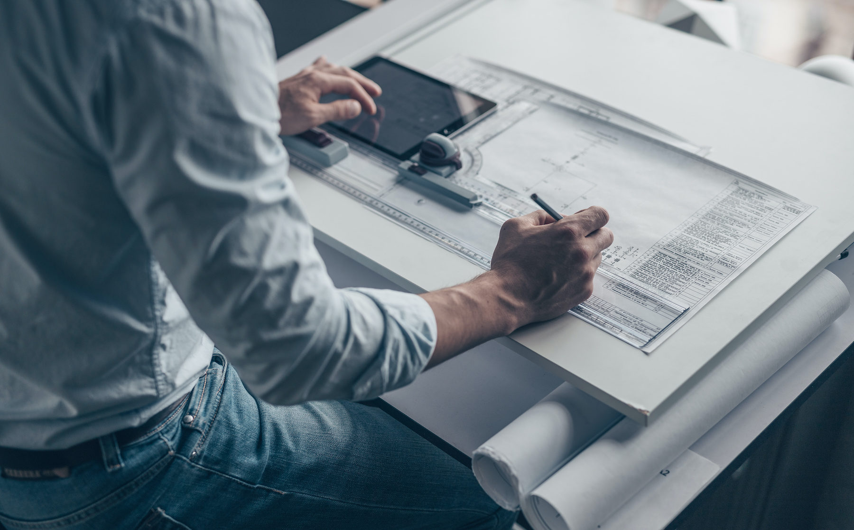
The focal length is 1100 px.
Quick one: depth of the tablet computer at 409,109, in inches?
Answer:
47.3 inches
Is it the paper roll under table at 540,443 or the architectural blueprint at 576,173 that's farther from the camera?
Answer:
the architectural blueprint
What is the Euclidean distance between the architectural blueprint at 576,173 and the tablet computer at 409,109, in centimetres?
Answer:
21.8 centimetres
